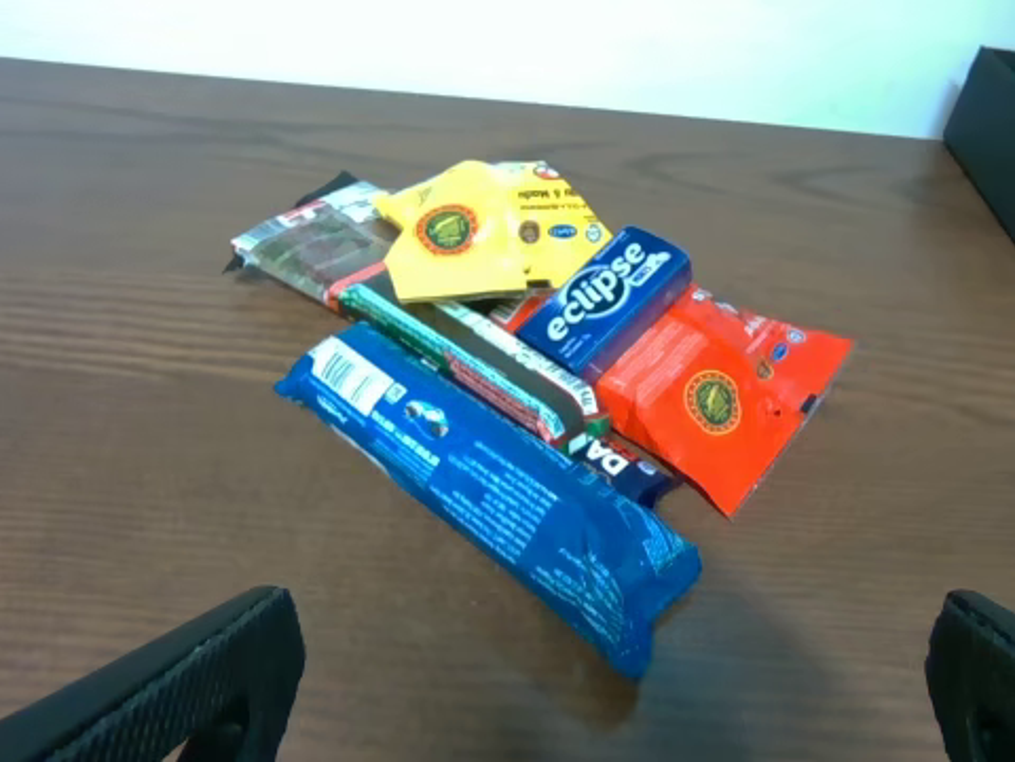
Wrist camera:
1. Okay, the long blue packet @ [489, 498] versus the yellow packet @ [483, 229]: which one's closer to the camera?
long blue packet
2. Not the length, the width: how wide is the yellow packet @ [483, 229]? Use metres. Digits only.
0.096
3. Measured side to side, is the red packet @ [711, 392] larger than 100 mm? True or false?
false
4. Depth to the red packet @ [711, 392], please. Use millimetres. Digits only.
294
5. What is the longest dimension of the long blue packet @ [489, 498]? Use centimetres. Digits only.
16.6
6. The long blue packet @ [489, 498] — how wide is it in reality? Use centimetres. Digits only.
4.1
